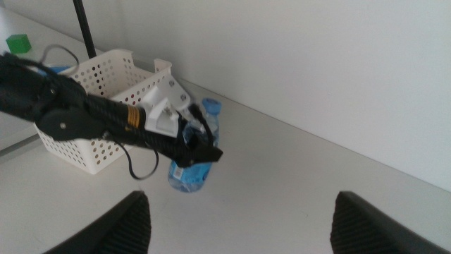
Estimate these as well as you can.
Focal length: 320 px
Q1. how far forward must the claw go to be level with the blue cap at pixel x=212, y=105
[centimeters]
A1. 36.7

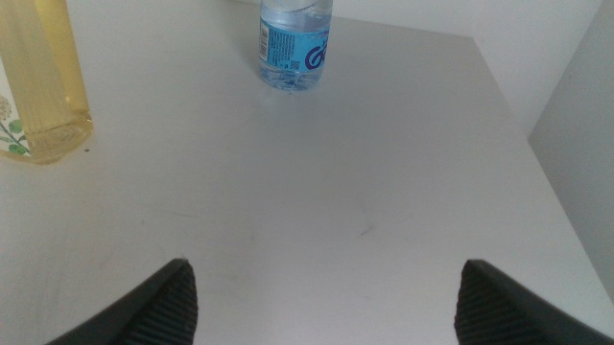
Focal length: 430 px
Q2. how far forward must the claw go to be level with the bottle at pixel x=295, y=19
[centimeters]
A2. 29.9

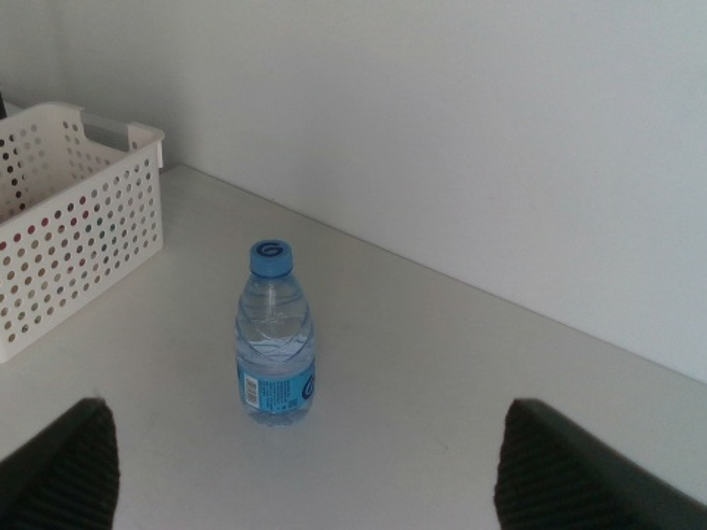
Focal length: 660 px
Q3. how far forward must the claw go to be level with the bottle at pixel x=273, y=317
[centimeters]
A3. 35.1

